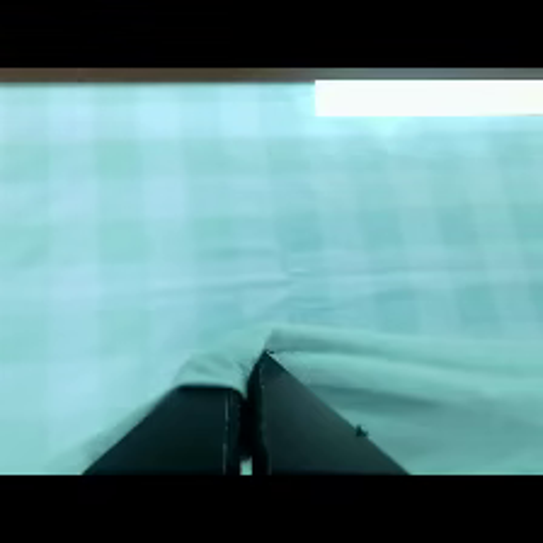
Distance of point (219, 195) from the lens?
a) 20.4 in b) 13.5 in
a
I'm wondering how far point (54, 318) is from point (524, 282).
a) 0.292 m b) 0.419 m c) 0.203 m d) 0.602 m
b
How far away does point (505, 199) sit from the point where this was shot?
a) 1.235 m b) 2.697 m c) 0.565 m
c
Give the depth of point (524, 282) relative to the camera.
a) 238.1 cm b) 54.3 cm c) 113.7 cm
b
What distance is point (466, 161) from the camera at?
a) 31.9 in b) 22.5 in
b
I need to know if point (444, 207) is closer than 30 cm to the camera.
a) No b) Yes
a
